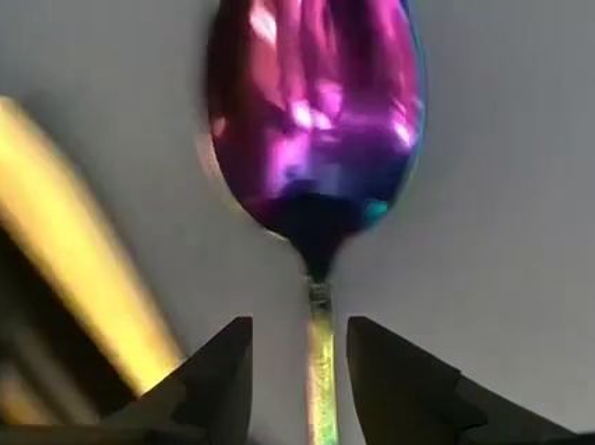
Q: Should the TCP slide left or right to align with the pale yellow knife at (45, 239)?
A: left
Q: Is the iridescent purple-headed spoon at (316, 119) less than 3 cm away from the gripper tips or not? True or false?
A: false
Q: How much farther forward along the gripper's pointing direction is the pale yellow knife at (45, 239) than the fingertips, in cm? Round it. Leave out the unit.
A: 2
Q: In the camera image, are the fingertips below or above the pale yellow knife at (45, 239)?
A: below
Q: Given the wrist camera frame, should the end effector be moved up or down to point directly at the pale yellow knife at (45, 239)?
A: up
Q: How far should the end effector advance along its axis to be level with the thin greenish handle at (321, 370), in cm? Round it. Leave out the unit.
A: 2
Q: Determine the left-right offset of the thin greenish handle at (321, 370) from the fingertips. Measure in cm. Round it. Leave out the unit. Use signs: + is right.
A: +1
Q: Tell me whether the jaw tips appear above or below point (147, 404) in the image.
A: above
